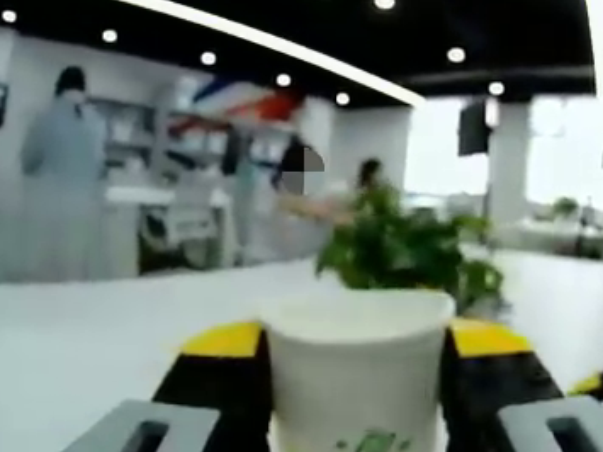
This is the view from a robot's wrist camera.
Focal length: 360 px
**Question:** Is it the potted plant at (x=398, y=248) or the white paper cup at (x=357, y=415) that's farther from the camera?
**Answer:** potted plant

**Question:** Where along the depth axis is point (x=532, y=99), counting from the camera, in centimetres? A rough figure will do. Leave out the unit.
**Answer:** 442

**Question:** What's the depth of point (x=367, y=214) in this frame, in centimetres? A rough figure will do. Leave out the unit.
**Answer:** 72

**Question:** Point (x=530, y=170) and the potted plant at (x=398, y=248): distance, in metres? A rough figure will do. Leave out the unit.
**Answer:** 5.07

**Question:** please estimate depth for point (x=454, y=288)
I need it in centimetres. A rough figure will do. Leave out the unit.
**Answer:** 67

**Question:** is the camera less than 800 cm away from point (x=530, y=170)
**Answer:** Yes

